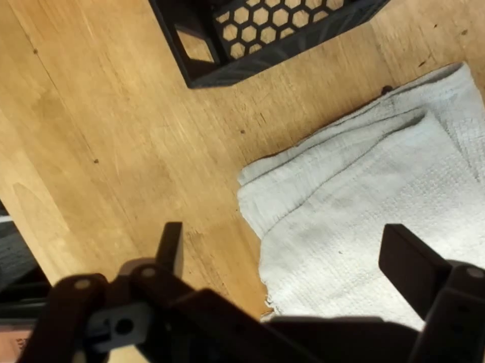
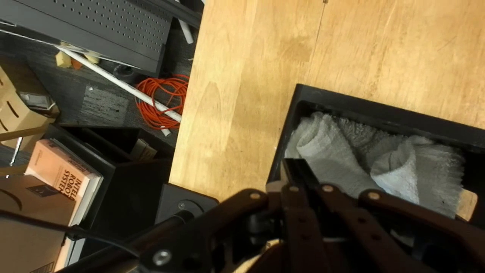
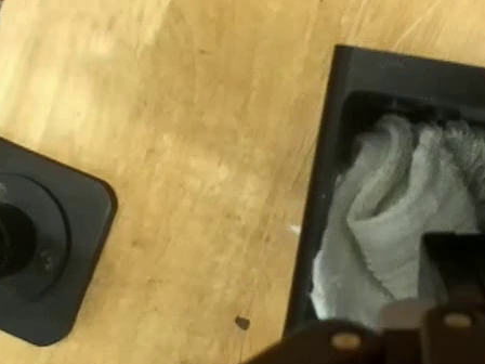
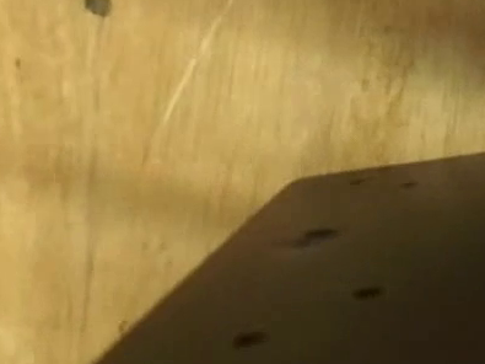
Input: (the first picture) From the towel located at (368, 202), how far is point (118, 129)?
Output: 26.4 centimetres
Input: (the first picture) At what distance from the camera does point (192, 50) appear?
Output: 35.7 centimetres
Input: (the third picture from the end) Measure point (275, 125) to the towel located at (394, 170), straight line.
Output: 16.5 centimetres
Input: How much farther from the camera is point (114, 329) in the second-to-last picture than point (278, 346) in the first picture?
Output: 27.4 centimetres
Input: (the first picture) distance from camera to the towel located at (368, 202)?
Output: 35.2 centimetres
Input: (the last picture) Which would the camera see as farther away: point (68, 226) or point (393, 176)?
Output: point (68, 226)
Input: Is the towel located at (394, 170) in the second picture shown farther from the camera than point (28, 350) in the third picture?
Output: no
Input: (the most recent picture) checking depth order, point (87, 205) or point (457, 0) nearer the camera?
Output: point (457, 0)
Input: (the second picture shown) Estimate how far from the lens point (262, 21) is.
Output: 33.4 centimetres
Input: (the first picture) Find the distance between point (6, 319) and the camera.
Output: 100.1 centimetres
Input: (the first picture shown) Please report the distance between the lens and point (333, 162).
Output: 34.9 centimetres
